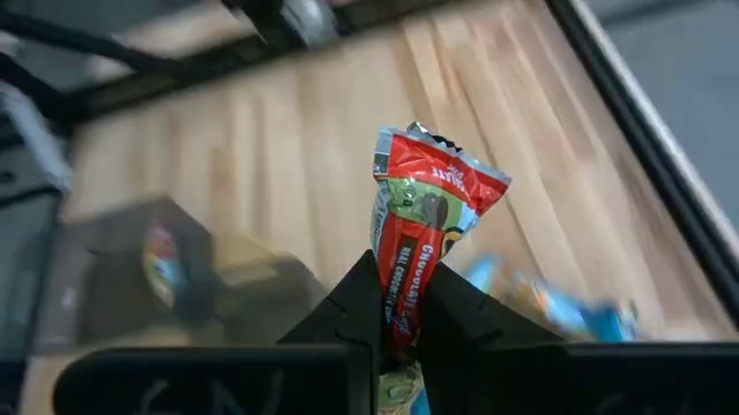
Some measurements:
**Using depth, how far is the spot at pixel (285, 179) from the red-wrapped granola bar at (422, 228)? Report lengths in cm. No need to be exact. Number only.**
41

**How far is the spot at pixel (588, 241) from the spot at pixel (403, 272)? Report lengths in cm. No need to be exact. Number only.**
35

**I want to know how far the red-wrapped granola bar at (422, 228) is from the camera. Report lengths in cm. No need to be exact. Number only.**
8

**From the camera, how far is the spot at pixel (75, 268)? Report lengths in cm. No need to be exact. Number only.**
47

**What's the camera's distance to the spot at pixel (285, 179)? Report lengths in cm. No need to be exact. Number only.**
47

